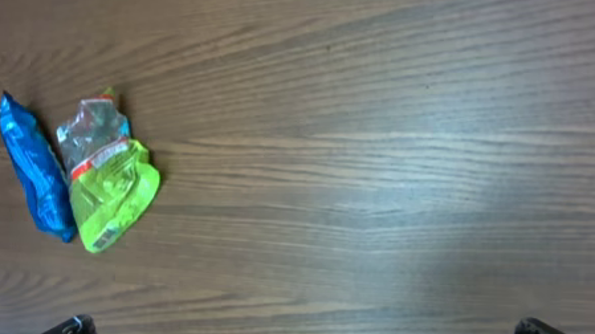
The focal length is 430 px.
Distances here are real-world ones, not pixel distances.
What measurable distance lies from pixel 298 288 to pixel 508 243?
19.9cm

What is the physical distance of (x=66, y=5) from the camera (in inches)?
21.74

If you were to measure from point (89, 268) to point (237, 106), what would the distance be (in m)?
0.27

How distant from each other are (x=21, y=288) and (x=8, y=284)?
0.02 meters

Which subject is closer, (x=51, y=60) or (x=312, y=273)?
(x=312, y=273)

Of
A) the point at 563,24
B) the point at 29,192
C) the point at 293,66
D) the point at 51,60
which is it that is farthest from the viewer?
the point at 51,60

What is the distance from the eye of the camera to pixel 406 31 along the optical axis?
411mm

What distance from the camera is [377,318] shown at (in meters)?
0.40

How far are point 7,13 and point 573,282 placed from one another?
730 millimetres

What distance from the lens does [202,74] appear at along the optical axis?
48.0cm

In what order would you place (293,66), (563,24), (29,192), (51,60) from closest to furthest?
(563,24)
(293,66)
(29,192)
(51,60)

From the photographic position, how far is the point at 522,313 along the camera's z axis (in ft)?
1.18

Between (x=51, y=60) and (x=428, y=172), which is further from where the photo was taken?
(x=51, y=60)

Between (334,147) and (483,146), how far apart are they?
0.14 m

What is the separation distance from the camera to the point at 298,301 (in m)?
0.42

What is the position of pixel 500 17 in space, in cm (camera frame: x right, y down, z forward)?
(18.2, -13.3, 38.5)

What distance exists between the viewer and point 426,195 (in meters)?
0.39

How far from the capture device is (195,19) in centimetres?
48.8

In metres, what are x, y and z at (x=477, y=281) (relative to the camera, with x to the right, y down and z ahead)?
(0.159, 0.101, 0.373)

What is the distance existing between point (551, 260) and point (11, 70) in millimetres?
668

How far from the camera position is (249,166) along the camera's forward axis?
0.45 m

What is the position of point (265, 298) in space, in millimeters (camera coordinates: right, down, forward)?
(-32, 135, 436)

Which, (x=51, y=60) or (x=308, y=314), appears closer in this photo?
(x=308, y=314)
